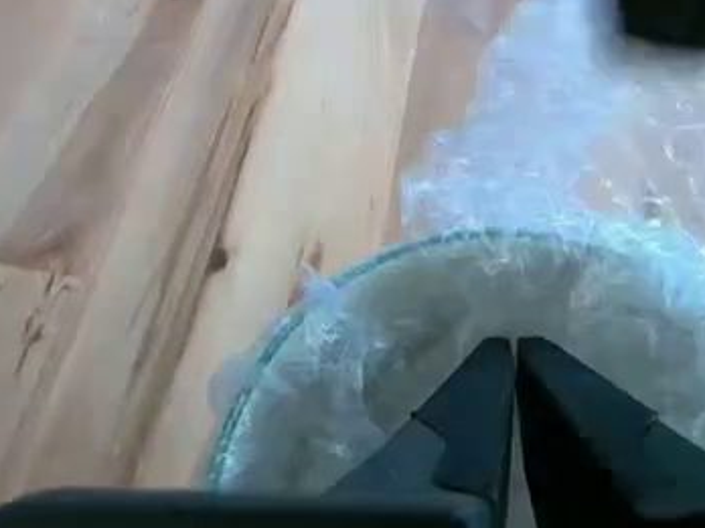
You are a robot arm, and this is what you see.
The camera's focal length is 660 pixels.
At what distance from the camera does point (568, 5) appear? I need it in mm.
278
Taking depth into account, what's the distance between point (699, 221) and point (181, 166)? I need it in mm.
186
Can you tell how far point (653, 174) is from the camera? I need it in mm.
236
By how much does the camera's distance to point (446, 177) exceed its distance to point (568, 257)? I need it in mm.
123
